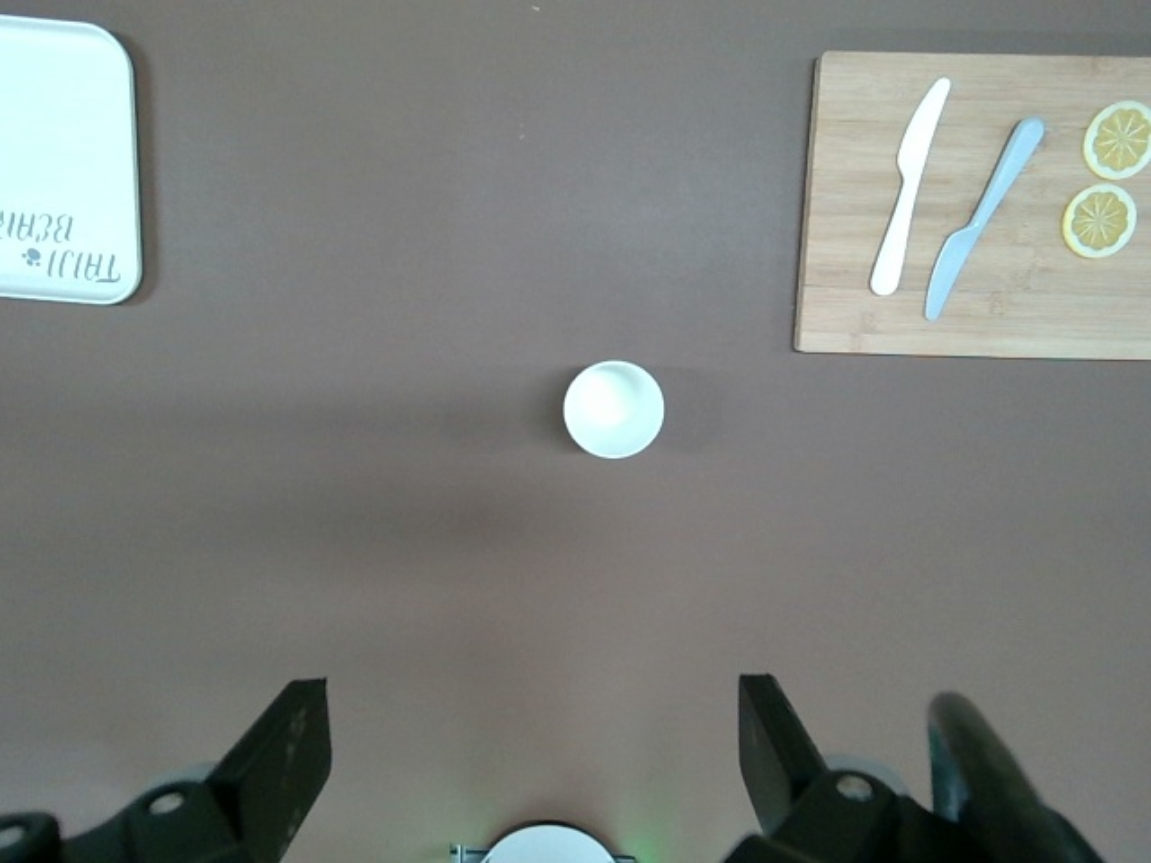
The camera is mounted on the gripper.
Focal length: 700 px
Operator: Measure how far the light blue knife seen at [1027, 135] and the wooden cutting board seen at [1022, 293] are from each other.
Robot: Approx. 12.6 cm
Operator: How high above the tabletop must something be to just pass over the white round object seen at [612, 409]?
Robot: Approx. 7.7 cm
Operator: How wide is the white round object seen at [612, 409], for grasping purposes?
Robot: Approx. 7.6 cm
